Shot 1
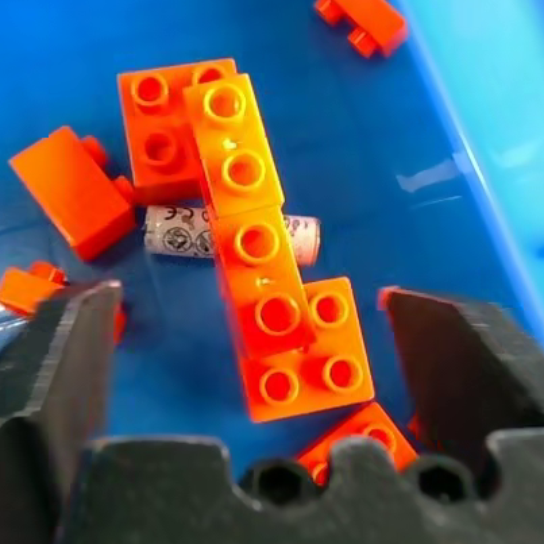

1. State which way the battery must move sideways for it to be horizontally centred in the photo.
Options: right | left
right
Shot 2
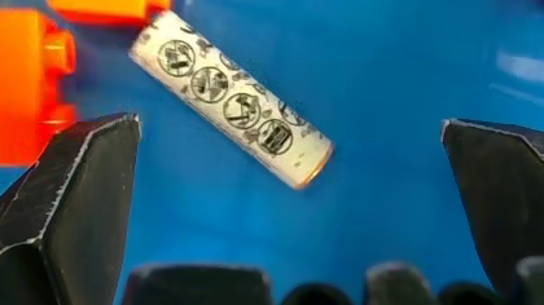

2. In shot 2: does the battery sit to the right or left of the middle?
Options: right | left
left
